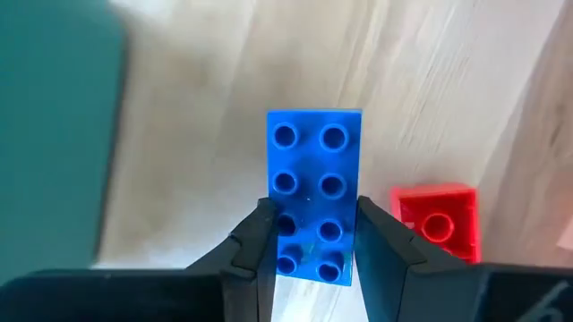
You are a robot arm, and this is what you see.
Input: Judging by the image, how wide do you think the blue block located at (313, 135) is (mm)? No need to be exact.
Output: 30
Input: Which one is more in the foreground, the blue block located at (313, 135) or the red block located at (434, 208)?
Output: blue block
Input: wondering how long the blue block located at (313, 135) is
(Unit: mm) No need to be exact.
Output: 60
